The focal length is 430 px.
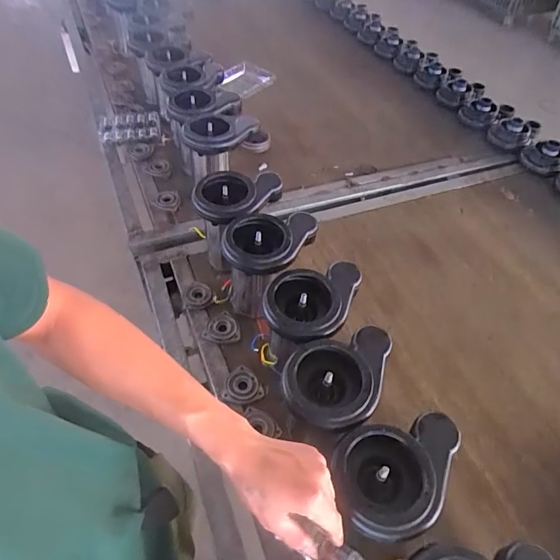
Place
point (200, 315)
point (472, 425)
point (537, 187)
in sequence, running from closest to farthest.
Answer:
point (472, 425) < point (200, 315) < point (537, 187)

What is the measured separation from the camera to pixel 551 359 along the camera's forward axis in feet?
2.715

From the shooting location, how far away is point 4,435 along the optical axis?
0.282 m

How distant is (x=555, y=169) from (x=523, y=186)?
0.124 metres

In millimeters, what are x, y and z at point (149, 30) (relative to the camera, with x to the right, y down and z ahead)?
(-375, -716, 1225)

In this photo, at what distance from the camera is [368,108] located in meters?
1.414

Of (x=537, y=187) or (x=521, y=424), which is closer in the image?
(x=521, y=424)

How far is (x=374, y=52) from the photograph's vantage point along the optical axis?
1719mm

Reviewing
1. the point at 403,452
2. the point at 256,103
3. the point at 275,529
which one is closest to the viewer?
the point at 275,529

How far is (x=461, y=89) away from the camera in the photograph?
1.415 meters

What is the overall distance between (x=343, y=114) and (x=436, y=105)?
30.8cm

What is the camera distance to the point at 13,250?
1.252ft

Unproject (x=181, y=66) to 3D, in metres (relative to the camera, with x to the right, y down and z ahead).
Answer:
(-0.252, -0.547, 1.094)

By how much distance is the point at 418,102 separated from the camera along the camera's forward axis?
1.500 m

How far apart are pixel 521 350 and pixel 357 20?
1.588 m

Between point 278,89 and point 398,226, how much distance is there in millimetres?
768

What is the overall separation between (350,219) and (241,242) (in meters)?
0.387

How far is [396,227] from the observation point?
102.4 cm

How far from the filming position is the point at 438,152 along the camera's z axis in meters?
1.299

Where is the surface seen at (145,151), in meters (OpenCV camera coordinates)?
(-0.354, -0.339, 1.124)

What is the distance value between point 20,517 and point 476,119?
1.477 metres

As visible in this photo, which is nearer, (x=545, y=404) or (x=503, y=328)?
(x=545, y=404)

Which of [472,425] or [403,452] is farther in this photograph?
[472,425]
